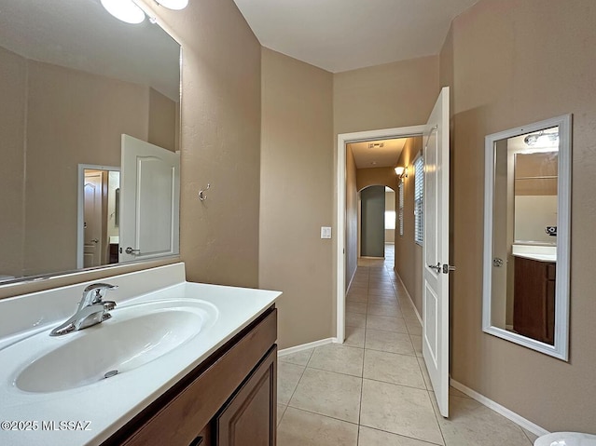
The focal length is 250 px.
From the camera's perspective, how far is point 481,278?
167 cm

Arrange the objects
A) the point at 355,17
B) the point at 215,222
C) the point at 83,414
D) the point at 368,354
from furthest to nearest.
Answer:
the point at 368,354
the point at 355,17
the point at 215,222
the point at 83,414

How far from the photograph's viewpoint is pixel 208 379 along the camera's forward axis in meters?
0.64

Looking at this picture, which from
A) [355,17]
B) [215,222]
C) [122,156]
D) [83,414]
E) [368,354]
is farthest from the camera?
[368,354]

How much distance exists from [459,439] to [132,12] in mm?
2649

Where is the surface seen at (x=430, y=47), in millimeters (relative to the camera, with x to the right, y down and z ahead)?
(1127, -1501, 2119)

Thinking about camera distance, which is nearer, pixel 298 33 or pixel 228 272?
pixel 228 272

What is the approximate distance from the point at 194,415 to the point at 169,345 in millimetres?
314

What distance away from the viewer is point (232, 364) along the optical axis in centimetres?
75

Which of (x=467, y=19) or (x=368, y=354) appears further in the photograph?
(x=368, y=354)

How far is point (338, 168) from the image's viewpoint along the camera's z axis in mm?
2420

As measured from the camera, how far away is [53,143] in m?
0.79

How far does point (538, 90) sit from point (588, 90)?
22 centimetres

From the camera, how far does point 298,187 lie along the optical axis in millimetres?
2281

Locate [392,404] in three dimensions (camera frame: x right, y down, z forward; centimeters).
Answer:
(62, 120, 165)

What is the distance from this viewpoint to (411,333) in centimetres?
267

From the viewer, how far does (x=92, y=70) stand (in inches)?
35.9

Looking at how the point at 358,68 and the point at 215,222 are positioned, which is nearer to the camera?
the point at 215,222

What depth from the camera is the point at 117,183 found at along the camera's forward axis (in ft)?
3.26

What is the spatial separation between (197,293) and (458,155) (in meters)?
1.97

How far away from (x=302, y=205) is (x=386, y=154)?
11.9ft

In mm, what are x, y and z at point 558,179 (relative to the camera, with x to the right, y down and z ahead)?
(1369, -231, 1313)

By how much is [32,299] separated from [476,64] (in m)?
2.56
